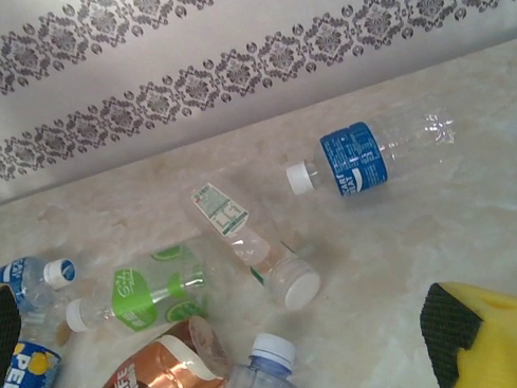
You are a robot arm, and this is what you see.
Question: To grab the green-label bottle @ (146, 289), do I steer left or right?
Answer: left

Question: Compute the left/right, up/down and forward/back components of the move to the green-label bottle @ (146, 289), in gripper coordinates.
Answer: left 0.065 meters; down 0.206 meters; forward 0.213 meters

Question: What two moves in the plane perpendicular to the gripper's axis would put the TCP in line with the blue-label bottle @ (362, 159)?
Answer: right 0.130 meters; down 0.101 meters

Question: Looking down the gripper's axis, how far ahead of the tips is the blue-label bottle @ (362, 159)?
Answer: 0.265 meters

